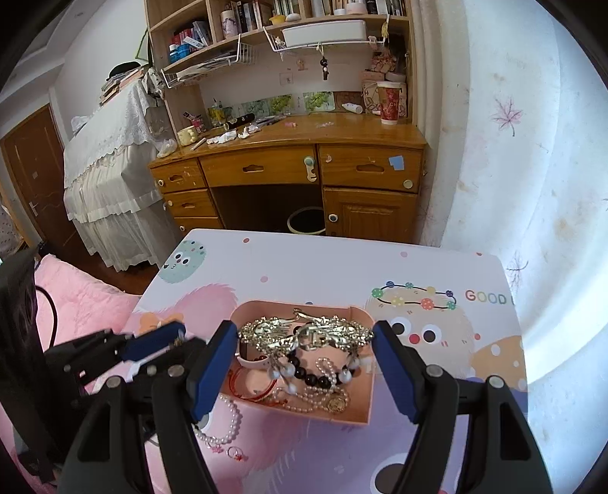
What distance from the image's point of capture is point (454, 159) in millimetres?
413

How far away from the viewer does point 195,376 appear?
6.6 cm

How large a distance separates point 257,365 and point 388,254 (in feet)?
0.87

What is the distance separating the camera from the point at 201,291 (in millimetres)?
369

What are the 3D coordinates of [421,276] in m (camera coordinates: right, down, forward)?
(0.183, 0.045, 0.329)

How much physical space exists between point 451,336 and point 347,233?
0.68 m

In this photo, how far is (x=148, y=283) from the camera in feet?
4.21

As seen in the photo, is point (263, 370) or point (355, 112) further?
point (355, 112)

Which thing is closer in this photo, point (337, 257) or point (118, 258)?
point (337, 257)

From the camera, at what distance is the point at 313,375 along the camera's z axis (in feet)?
0.77

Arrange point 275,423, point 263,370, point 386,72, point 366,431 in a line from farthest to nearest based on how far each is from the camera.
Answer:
point 386,72, point 263,370, point 275,423, point 366,431

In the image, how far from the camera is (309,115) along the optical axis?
0.97 metres

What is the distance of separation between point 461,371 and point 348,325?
225mm

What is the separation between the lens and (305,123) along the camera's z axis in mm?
849

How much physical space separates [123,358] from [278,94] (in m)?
1.30

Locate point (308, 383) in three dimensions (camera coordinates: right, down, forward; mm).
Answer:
(5, 151, 228)

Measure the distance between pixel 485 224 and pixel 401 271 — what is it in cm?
20.4

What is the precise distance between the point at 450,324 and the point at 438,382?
260 mm

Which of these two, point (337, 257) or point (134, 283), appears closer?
point (337, 257)

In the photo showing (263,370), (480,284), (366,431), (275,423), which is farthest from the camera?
(480,284)

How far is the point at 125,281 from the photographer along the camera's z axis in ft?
4.35

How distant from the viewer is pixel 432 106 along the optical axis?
0.52m

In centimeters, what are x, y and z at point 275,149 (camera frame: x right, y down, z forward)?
(-9.4, -33.1, 73.7)
